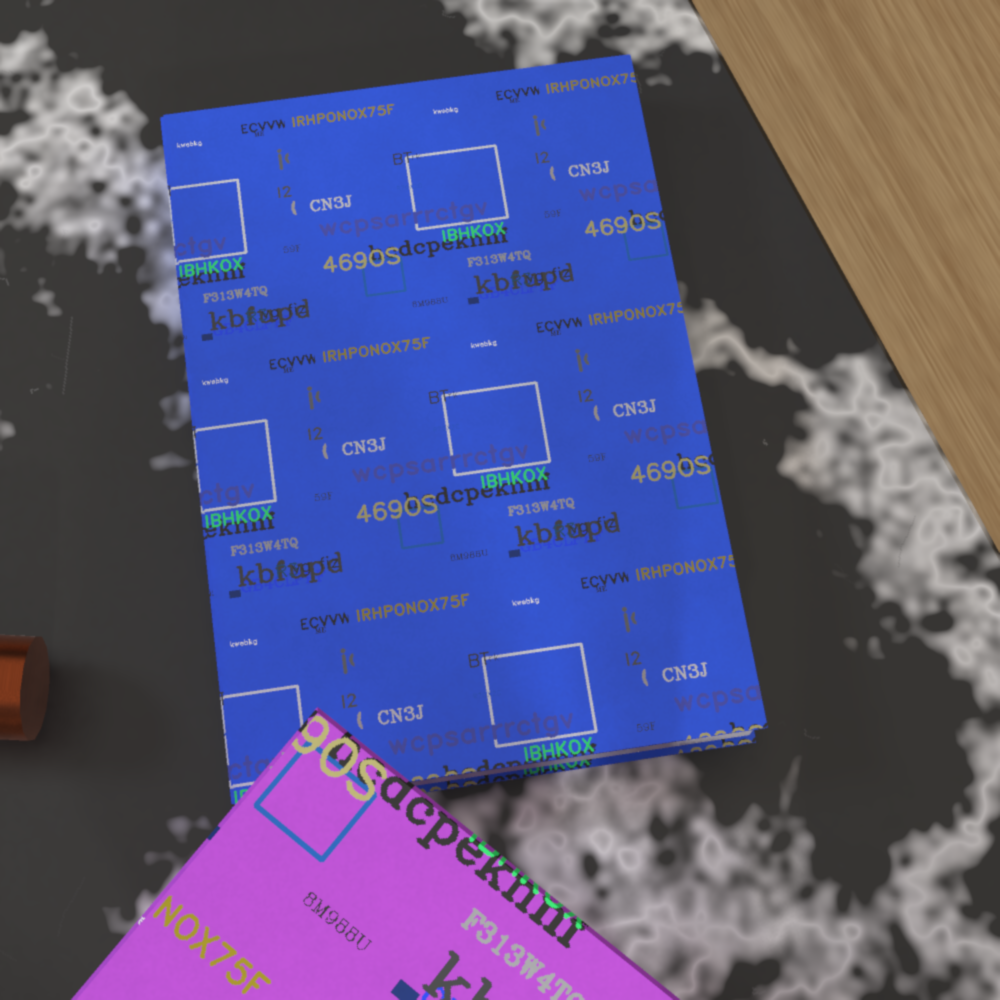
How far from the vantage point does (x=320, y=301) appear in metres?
0.470

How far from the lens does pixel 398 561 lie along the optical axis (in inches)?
17.60

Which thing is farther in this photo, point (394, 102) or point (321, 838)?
point (394, 102)

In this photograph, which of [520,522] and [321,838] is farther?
[520,522]

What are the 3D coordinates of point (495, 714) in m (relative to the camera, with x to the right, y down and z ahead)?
(-0.001, 0.054, 0.434)

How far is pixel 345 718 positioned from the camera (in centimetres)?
43.4

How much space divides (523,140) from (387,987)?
0.936ft

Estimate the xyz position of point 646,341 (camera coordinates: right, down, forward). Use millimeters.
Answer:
(39, -43, 467)

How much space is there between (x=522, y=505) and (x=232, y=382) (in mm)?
85

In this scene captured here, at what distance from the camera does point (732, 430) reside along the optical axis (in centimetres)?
48.1

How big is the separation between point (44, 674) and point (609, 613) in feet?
0.485

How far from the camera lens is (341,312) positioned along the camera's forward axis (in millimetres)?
469

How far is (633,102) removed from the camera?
19.30 inches

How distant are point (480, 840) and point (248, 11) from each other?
0.331 m

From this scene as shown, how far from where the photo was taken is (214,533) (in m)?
0.449

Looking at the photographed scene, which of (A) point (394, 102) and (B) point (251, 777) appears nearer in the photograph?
(B) point (251, 777)

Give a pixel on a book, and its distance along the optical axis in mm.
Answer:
(452, 430), 459 mm

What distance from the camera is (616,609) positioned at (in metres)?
0.443
